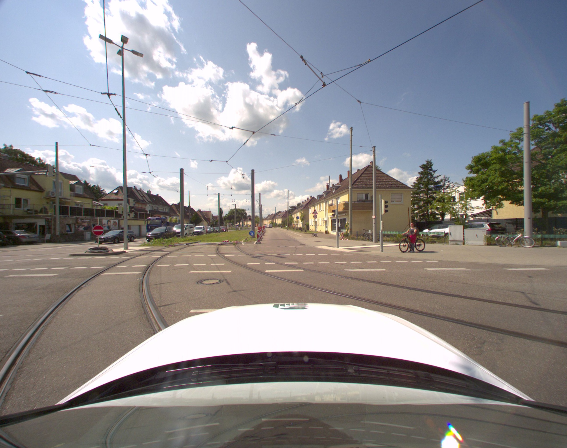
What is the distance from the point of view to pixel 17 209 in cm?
2507

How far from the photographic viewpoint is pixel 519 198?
15.3 m

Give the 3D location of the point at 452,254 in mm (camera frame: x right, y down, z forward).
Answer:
(8634, 1654, 11135)

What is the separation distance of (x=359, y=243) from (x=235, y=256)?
11.8 m

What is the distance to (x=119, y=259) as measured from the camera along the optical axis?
10218 millimetres

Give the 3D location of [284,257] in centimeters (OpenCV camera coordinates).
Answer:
(-16, 170, 1046)

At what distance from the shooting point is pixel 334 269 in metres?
7.29

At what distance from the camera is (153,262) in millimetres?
9450

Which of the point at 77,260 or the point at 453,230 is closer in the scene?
the point at 77,260

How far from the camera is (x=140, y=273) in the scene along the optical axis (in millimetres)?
6983

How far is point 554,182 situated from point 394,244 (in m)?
10.4

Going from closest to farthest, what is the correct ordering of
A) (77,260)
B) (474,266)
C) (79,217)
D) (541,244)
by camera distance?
(474,266)
(77,260)
(541,244)
(79,217)

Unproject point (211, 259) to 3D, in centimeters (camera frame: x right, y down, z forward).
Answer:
(-348, 169, 976)

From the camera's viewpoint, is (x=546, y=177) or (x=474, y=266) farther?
(x=546, y=177)

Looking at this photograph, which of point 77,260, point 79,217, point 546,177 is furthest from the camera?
point 79,217

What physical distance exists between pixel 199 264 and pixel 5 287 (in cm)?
479

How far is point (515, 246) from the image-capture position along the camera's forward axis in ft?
44.0

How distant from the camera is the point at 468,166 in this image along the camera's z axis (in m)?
18.2

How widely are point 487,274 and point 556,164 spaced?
40.4 ft

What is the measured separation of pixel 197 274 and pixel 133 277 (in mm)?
1825

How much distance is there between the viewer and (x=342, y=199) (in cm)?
3037

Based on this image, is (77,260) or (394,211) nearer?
(77,260)

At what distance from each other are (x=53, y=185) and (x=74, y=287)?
35664 millimetres
